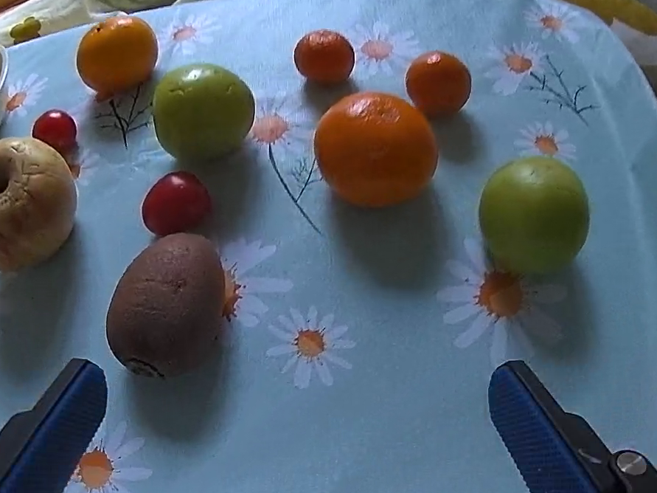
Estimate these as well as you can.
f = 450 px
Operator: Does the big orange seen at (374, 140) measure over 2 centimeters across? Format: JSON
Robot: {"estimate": true}
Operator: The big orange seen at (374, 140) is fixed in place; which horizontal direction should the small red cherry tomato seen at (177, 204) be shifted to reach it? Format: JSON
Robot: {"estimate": "right"}
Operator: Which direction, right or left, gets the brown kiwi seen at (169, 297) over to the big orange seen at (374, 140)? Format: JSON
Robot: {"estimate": "right"}
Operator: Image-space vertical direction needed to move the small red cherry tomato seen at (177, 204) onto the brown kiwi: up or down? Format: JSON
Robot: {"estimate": "down"}
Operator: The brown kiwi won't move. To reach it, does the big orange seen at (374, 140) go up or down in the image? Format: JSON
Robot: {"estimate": "down"}
